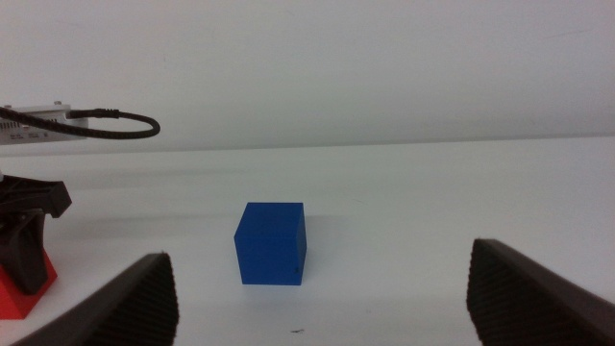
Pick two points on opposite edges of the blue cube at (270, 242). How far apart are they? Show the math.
Actual span ≈ 6.7 cm
Edge pixels: (270, 203), (270, 284)
Span in the image = 284 - 203 = 81 px
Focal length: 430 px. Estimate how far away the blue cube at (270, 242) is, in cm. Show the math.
Distance from the camera = focal length * actual span / span in the image = 430 * 6.7 / 81 = 35.6 cm
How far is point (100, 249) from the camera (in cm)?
41.3
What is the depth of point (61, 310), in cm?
34.7
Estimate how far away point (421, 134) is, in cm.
65.2
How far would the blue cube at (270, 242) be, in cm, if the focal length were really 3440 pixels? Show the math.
Distance from the camera = focal length * actual span / span in the image = 3440 * 6.7 / 81 = 284.5 cm
